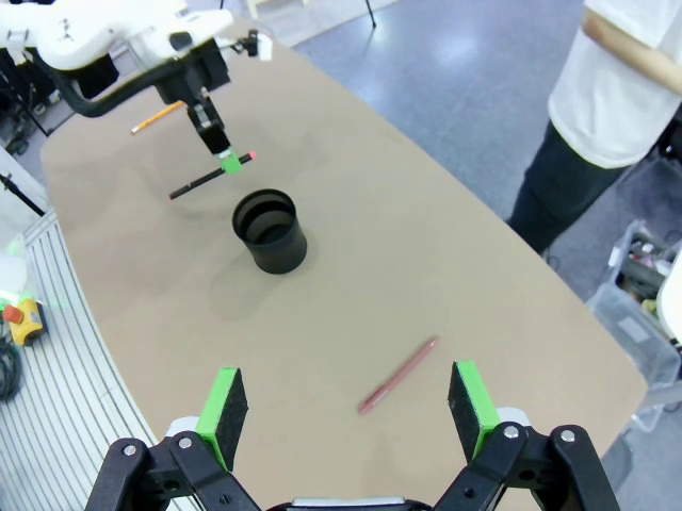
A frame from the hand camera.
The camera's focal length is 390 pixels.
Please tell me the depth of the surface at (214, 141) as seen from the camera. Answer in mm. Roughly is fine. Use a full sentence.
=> In camera coordinates, the surface at (214, 141) has a depth of 426 millimetres.
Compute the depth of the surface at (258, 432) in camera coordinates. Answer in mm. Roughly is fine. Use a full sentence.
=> In this image, the depth of the surface at (258, 432) is roughly 468 millimetres.
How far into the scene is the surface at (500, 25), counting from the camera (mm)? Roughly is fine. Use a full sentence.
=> In this image, the depth of the surface at (500, 25) is roughly 2140 millimetres.
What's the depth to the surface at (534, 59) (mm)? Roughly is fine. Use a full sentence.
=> The distance between the lens and the surface at (534, 59) is 1989 millimetres.
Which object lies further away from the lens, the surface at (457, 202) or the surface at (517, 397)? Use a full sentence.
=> Seen from the camera, of the surface at (457, 202) and the surface at (517, 397) the further one is the surface at (457, 202).
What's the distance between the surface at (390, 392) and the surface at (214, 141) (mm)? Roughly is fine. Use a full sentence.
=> distance from the surface at (390, 392) to the surface at (214, 141) is roughly 380 millimetres
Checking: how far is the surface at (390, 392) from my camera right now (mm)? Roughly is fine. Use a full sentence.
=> The photo places the surface at (390, 392) at a depth of 479 millimetres.
